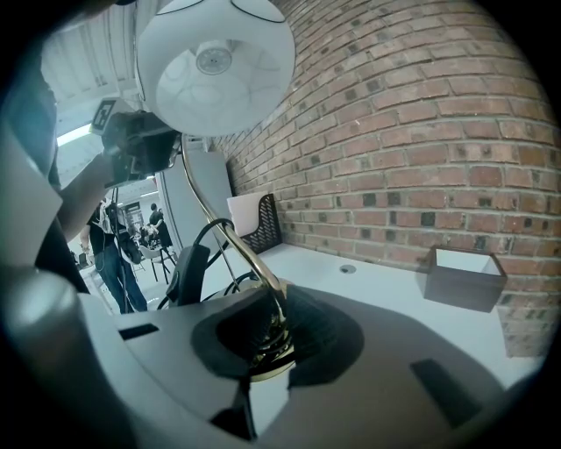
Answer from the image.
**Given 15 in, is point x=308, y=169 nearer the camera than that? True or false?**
False.

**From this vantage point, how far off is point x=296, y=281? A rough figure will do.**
17 in.

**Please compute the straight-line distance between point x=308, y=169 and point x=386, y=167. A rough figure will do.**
12 in.

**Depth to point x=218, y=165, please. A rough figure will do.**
38 in.

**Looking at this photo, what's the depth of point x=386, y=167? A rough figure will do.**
12 in.

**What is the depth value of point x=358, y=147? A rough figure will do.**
14 in.

